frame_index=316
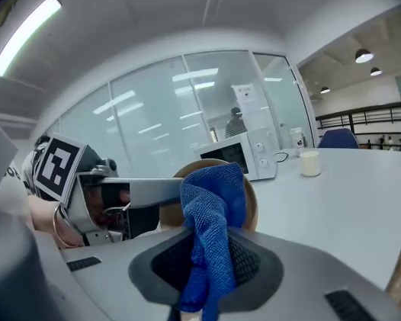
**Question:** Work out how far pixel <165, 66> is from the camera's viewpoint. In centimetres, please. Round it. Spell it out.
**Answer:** one hundred thirty centimetres

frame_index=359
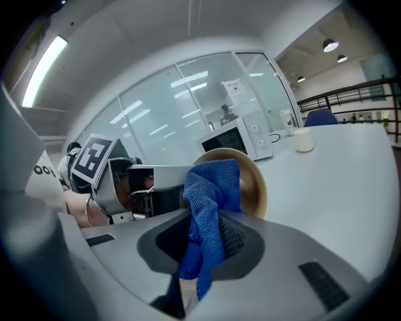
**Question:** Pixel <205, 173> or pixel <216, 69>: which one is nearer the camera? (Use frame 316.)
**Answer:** pixel <205, 173>

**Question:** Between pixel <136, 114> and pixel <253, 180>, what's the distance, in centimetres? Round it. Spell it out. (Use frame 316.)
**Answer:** one hundred forty-nine centimetres

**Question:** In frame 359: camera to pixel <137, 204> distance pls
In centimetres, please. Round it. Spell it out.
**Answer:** eleven centimetres

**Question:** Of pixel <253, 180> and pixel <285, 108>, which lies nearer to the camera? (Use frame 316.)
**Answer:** pixel <253, 180>

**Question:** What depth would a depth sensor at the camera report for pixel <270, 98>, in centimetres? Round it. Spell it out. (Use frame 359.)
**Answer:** one hundred thirty-two centimetres

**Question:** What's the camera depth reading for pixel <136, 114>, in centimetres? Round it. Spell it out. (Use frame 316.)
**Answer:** one hundred thirty-two centimetres

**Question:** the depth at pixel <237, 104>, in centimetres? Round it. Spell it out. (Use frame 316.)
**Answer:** one hundred forty-two centimetres

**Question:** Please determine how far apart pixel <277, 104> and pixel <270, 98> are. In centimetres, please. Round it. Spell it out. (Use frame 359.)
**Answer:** nineteen centimetres

